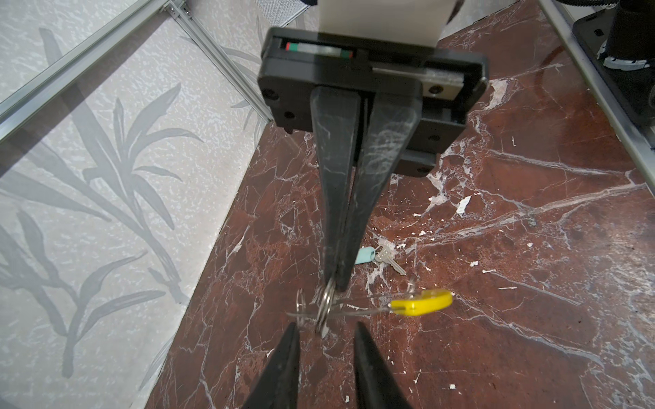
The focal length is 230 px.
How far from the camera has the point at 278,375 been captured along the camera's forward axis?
0.219 feet

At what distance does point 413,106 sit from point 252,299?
0.417m

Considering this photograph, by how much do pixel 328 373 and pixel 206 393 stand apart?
9.04 inches

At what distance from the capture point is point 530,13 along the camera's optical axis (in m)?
0.402

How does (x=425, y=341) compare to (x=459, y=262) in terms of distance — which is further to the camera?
(x=459, y=262)

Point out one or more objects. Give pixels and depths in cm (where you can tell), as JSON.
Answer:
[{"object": "keyring", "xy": [421, 302]}, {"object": "keys", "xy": [367, 256], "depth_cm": 33.0}]

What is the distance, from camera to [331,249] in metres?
0.096

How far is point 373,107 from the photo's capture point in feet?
0.316

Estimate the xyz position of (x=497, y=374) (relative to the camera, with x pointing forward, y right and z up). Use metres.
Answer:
(0.208, 0.155, -0.145)

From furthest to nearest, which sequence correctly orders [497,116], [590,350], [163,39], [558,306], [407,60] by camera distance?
[163,39]
[497,116]
[558,306]
[590,350]
[407,60]

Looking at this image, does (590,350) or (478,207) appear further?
(478,207)

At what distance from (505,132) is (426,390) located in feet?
1.038

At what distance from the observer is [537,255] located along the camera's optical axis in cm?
23.4

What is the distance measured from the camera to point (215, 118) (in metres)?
0.686

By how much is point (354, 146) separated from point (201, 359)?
0.489 metres

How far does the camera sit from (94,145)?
458 millimetres

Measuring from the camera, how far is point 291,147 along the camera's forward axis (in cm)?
62.4

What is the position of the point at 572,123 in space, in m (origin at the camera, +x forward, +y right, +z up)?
(0.278, 0.298, 0.091)
